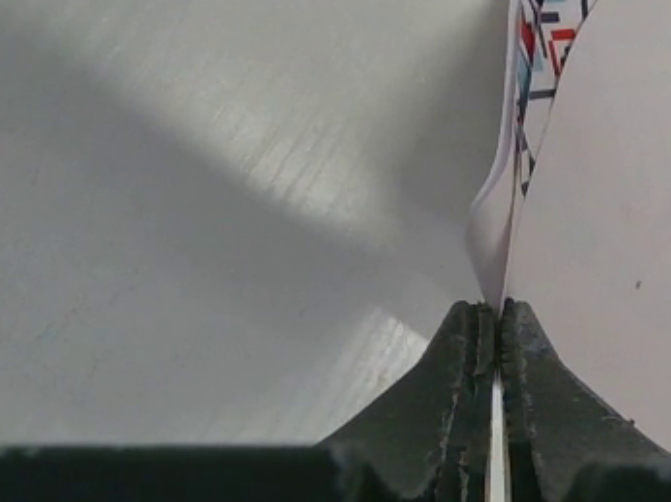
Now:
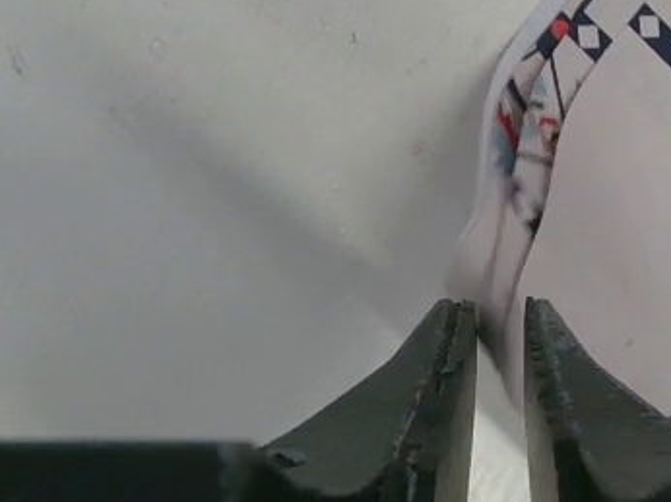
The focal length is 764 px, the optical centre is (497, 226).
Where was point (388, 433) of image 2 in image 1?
on the gripper
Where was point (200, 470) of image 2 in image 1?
on the gripper
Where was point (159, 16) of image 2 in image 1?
out of view
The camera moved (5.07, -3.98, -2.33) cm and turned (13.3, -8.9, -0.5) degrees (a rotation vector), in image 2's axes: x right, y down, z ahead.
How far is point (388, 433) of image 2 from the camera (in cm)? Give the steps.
In image 1: it moves with the camera, so can't triangulate
Depth by eye: about 8.2 cm
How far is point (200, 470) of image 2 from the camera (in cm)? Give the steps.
In image 1: it moves with the camera, so can't triangulate
Depth by eye: about 3.3 cm
